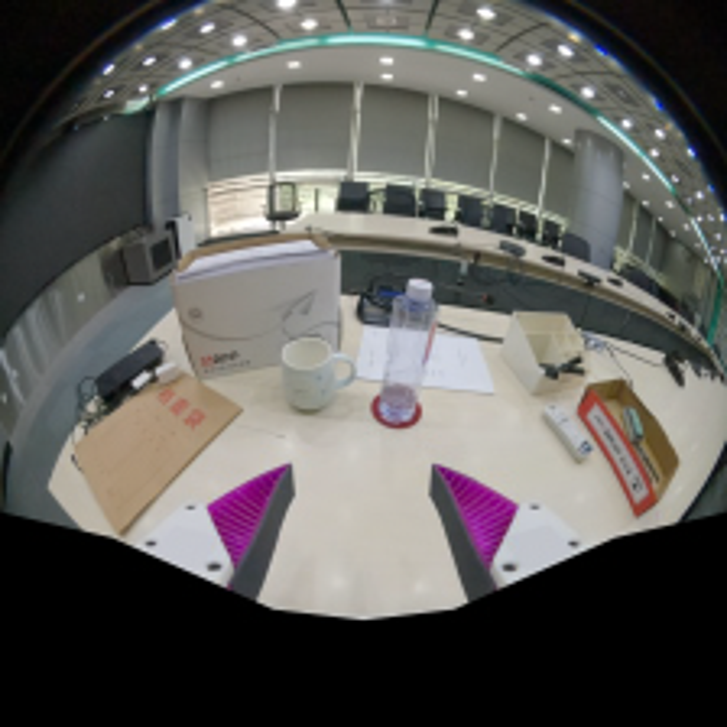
> In this picture, how far from the camera is the matt cardboard box at x=238, y=303 in centimeters? Digits only.
45.2
> which of the cup at x=316, y=381 and the bottle at x=413, y=322 does the camera see from farther away
cup
> Grasp planning: width of the bottle at x=413, y=322 in centimeters? Digits only.
5.4
